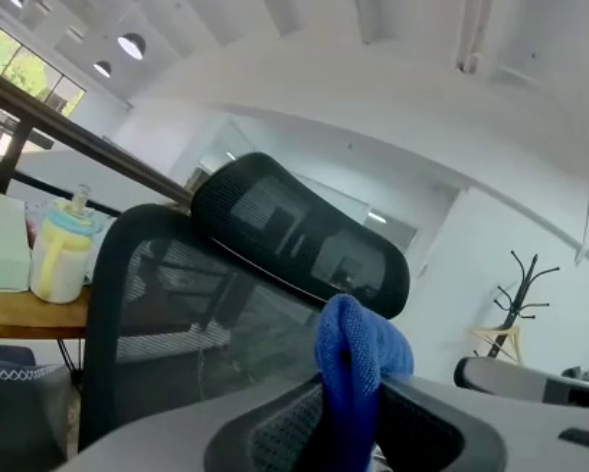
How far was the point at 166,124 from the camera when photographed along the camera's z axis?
11.611 ft

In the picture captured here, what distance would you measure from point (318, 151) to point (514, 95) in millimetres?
3102

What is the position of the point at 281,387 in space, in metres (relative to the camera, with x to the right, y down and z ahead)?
(-0.008, 0.058, 0.073)

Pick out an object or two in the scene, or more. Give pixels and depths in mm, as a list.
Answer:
- curved black headrest (308, 245): 345 mm

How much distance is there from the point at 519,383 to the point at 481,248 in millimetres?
1543

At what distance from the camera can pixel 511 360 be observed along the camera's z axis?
0.700m

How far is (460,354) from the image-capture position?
38.82 inches

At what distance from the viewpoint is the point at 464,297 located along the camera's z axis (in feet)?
3.579

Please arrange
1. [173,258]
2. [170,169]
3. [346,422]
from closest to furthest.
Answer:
[346,422]
[173,258]
[170,169]

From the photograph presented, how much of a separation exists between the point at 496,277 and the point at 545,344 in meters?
0.628

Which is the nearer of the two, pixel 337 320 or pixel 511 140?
pixel 337 320

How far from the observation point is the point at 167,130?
349.4 centimetres

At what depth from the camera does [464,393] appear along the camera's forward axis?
48 mm

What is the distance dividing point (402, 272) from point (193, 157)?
12.318ft

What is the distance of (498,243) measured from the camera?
1077 millimetres

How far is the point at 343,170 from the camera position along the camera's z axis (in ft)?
12.391

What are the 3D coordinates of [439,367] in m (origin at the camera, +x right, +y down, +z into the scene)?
(0.900, 0.838, 1.018)

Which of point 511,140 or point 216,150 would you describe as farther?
point 216,150
